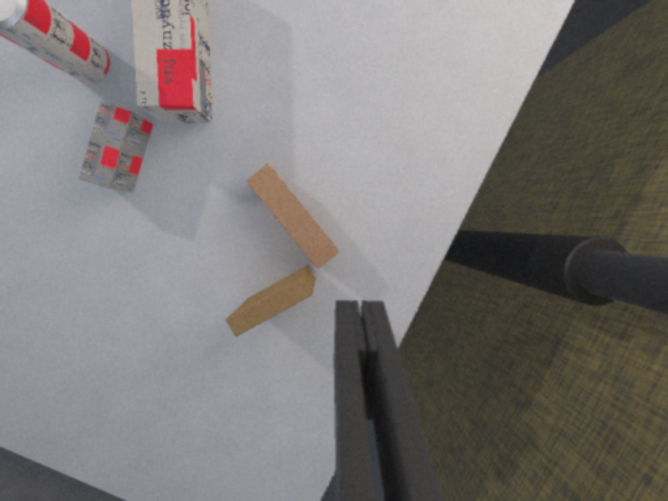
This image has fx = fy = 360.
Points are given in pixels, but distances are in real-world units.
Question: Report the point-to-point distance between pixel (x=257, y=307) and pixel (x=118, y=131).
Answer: 25.6 centimeters.

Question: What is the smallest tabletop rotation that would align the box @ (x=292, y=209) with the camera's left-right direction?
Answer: 51°.

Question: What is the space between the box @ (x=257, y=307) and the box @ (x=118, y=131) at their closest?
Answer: 19.9 centimeters.

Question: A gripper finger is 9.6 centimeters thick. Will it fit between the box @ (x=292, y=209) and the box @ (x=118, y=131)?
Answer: Yep.

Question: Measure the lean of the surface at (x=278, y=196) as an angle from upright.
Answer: 90°.

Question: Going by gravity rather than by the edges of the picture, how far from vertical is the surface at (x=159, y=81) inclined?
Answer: 90°.

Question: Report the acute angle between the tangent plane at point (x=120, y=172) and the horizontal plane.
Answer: 89°.

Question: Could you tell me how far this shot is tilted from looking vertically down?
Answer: 4°.

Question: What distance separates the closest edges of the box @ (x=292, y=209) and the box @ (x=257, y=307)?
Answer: 1.0 centimeters.

